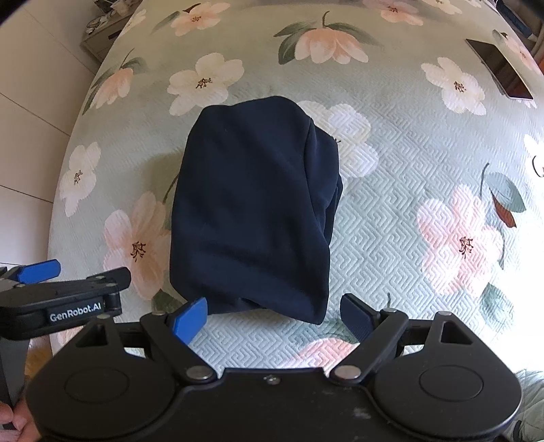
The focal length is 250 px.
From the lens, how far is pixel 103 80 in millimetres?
496

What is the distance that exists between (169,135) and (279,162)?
0.251 metres

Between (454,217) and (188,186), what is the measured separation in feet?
1.347

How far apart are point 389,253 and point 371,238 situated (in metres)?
0.034

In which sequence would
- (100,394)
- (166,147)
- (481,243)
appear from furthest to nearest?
1. (166,147)
2. (481,243)
3. (100,394)

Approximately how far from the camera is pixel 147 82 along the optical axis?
0.464 m

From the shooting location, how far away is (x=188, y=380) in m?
0.052

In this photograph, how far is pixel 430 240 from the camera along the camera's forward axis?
32.3 cm

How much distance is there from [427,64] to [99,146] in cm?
77.0

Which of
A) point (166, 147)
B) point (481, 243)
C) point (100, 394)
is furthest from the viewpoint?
point (166, 147)

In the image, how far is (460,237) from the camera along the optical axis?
1.041 ft

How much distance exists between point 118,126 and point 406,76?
2.077ft

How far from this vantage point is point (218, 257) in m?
0.333

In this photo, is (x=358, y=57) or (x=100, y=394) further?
(x=358, y=57)

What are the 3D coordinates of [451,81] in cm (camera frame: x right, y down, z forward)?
(37.5, -33.5, 36.5)

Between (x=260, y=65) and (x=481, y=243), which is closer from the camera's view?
(x=481, y=243)

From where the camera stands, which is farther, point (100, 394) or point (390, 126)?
point (390, 126)

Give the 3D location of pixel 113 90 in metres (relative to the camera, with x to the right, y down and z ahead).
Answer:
(-0.432, -0.387, 0.478)

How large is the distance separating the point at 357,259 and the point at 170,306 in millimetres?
306

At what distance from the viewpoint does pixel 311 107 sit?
391mm

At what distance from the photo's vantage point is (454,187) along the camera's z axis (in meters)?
0.331

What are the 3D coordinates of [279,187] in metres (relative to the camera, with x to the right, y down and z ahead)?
(0.003, -0.068, 0.337)

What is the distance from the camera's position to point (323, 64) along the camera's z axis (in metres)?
0.412
